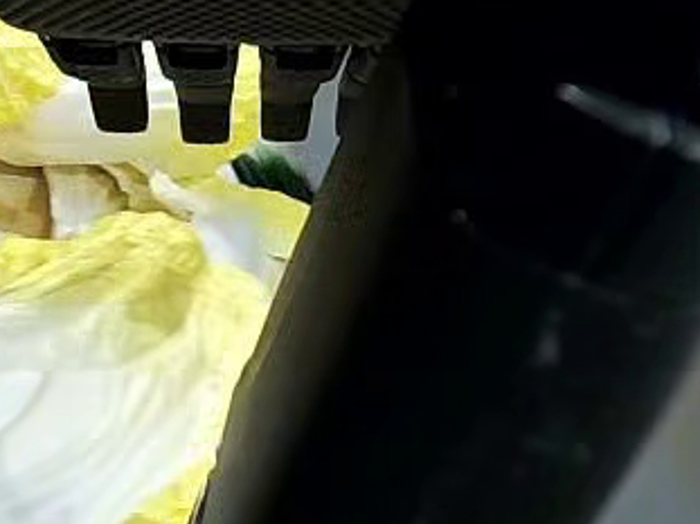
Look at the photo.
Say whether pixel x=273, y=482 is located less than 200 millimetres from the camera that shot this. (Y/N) Y
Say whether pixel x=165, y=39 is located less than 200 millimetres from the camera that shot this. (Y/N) Y
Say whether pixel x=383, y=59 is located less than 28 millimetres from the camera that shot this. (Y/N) N
